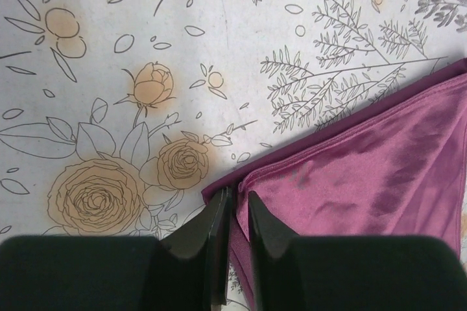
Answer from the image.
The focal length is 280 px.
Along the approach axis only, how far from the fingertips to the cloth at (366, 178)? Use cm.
It's 3.9 centimeters.

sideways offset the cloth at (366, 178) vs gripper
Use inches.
3.7 inches right, approximately.

